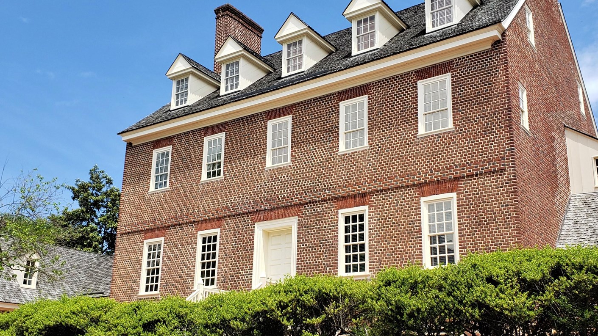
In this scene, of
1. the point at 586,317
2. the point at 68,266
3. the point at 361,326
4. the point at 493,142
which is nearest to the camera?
the point at 586,317

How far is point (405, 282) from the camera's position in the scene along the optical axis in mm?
10239

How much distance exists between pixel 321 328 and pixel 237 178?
31.0 feet

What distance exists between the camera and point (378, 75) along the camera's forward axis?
17.7 metres

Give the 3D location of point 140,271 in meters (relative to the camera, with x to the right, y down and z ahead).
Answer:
(-5.39, 3.52, 21.21)

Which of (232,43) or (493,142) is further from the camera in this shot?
(232,43)

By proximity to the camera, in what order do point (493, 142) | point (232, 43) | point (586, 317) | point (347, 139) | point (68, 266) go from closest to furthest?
point (586, 317)
point (493, 142)
point (347, 139)
point (232, 43)
point (68, 266)

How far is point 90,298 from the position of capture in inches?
577

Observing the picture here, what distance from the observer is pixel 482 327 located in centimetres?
962

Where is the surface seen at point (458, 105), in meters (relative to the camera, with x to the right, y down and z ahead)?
(4.08, -1.60, 15.99)

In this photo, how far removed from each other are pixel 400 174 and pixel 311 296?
20.3 ft

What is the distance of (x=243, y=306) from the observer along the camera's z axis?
11676mm

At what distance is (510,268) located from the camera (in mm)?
9482

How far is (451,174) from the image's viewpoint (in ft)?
51.2

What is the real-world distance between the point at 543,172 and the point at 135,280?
13416mm

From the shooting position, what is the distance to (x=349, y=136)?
17924 millimetres

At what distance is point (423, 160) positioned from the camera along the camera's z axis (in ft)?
52.9

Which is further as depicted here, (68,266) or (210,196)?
(68,266)

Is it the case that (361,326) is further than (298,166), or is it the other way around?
(298,166)

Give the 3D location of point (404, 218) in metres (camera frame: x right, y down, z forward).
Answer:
(2.70, 1.30, 16.02)

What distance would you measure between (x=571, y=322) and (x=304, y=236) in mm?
9622

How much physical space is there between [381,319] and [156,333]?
5.02 meters

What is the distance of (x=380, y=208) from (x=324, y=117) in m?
3.51
